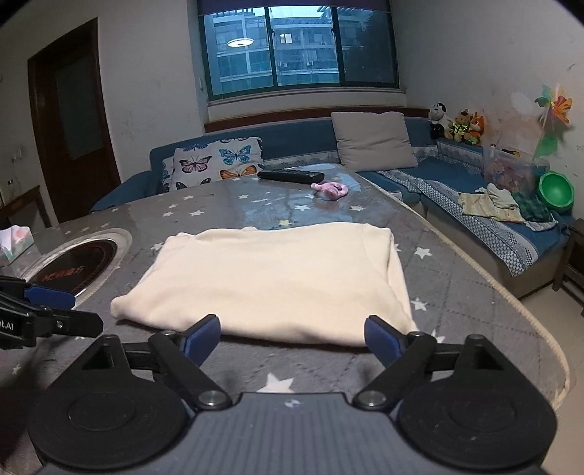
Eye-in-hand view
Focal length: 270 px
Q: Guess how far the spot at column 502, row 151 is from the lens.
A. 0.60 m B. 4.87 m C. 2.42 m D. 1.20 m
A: D. 1.20 m
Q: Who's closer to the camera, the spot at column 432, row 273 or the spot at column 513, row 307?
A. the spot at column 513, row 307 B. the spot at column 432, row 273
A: A. the spot at column 513, row 307
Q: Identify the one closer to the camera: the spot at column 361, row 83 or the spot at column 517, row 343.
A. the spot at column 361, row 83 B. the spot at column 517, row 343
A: B. the spot at column 517, row 343
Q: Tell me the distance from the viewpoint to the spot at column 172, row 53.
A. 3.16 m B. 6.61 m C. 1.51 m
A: C. 1.51 m
